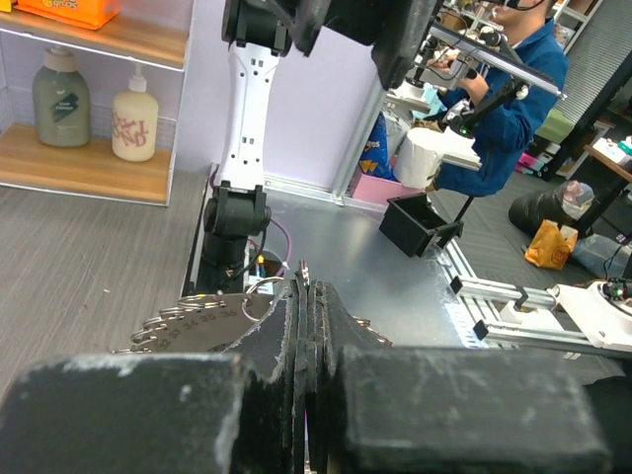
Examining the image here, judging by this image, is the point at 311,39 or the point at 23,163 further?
the point at 23,163

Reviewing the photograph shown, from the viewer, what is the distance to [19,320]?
0.451m

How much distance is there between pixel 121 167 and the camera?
728 millimetres

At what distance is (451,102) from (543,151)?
3.234m

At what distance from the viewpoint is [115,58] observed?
690 millimetres

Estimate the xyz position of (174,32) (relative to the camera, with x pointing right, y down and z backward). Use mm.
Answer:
(-249, -362, -672)

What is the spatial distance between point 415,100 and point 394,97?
0.422 ft

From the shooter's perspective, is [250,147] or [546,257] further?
[546,257]

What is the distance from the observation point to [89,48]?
1.733 feet

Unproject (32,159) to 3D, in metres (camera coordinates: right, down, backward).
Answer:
(-0.493, -0.138, -0.663)

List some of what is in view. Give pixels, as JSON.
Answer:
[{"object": "ring", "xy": [179, 316]}]

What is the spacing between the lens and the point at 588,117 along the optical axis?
13.097 feet

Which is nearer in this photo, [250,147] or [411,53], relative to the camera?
[411,53]

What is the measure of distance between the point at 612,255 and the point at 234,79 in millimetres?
3365

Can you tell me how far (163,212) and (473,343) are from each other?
59.4 cm

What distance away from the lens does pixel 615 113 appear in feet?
13.180

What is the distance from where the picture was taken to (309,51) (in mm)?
134

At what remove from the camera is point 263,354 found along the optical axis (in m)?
0.075
